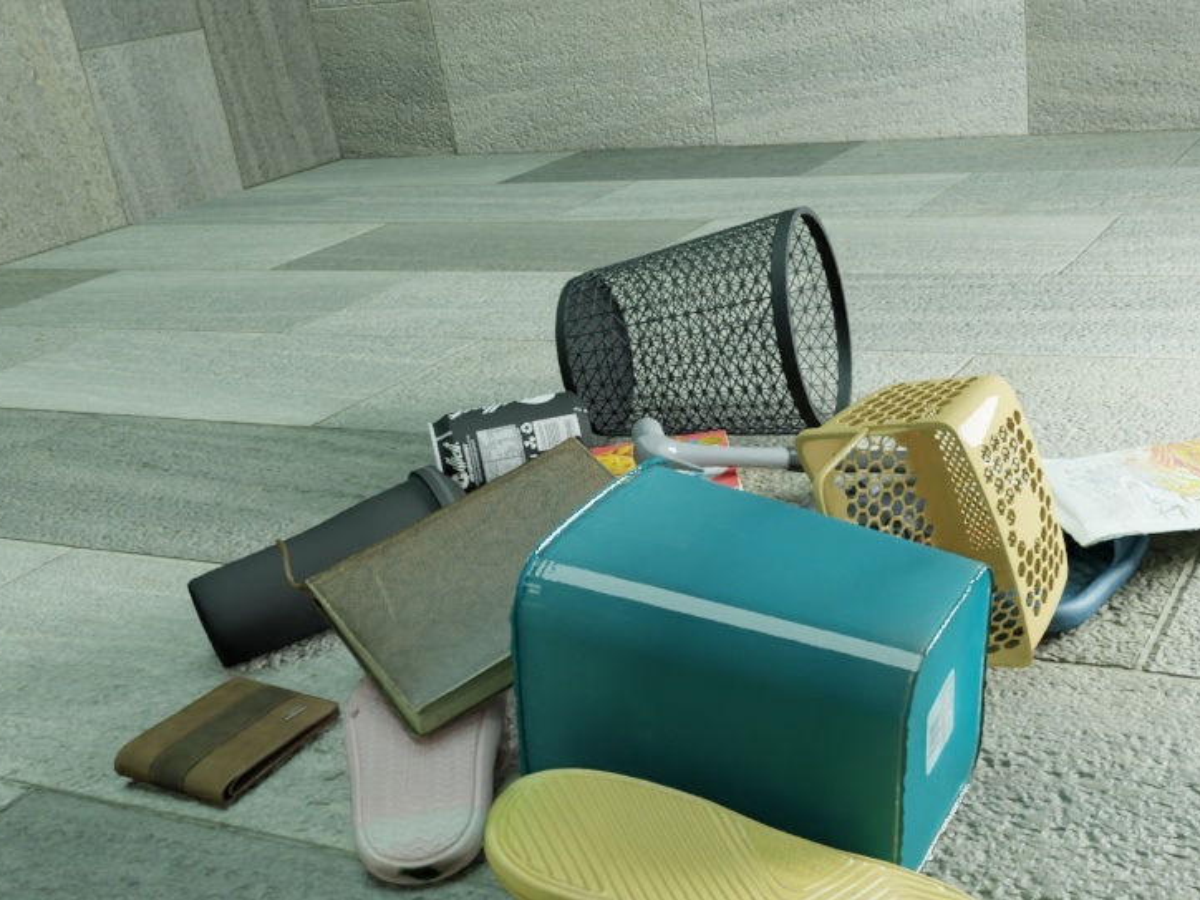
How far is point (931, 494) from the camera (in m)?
0.92
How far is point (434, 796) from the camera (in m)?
0.93
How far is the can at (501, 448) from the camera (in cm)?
144.1
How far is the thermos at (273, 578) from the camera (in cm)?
119.2
